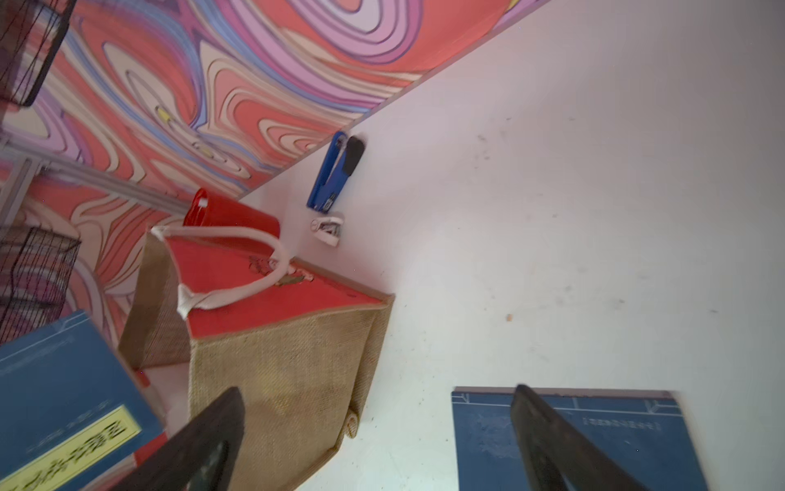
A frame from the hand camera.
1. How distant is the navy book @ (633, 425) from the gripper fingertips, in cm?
27.0 centimeters
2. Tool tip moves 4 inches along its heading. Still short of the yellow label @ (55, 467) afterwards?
no
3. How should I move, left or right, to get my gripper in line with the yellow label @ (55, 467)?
left
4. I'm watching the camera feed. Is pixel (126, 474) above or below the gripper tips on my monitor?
below
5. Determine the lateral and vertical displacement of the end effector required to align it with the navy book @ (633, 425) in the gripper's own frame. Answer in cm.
right 21.4 centimeters, down 14.2 centimeters
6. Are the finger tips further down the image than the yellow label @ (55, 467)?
no
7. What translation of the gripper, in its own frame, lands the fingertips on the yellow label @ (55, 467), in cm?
left 26.1 centimeters, down 16.1 centimeters, forward 5.8 centimeters
